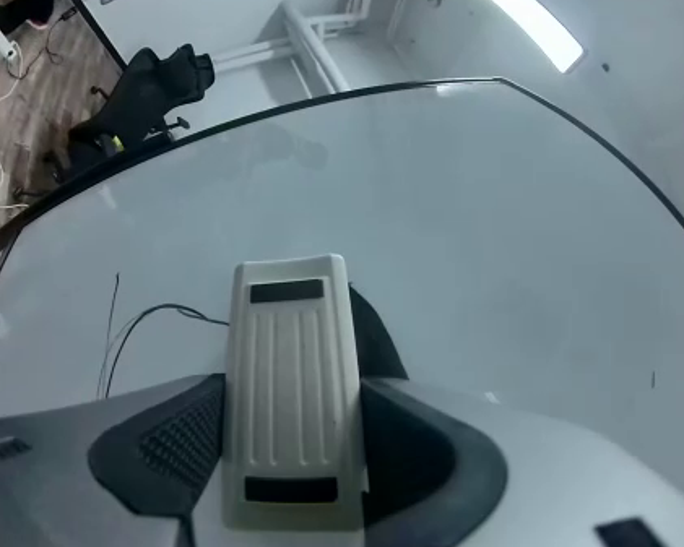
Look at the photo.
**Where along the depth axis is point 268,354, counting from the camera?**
8.7 centimeters

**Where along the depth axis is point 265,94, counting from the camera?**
190.2 centimeters

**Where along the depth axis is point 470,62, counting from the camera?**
155.7 centimeters

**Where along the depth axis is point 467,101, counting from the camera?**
27.1 centimeters

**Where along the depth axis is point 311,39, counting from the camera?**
155.1 centimeters

